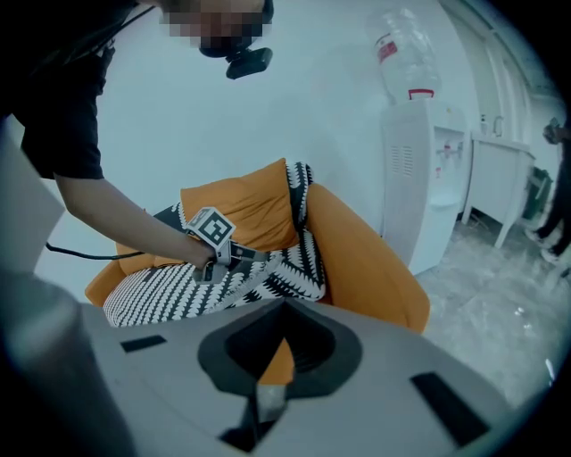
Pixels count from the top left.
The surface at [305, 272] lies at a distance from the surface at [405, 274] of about 8.8 inches.
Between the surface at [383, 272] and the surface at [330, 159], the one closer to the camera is the surface at [383, 272].
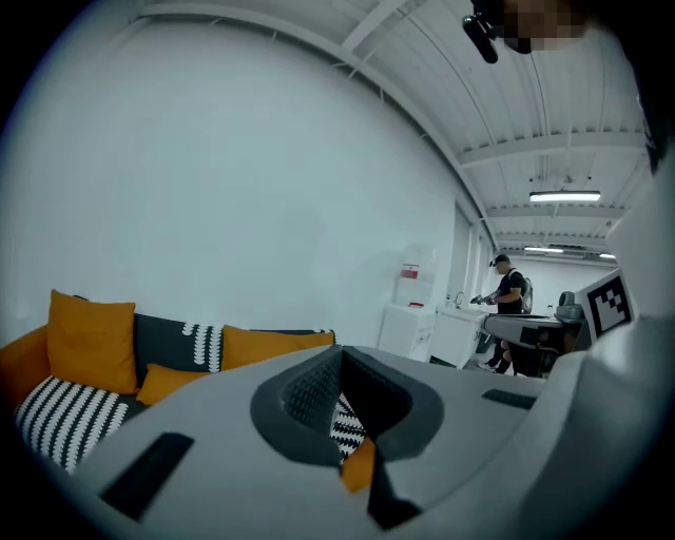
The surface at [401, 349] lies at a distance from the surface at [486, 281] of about 196.8 inches.
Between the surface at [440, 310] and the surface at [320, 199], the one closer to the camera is the surface at [320, 199].
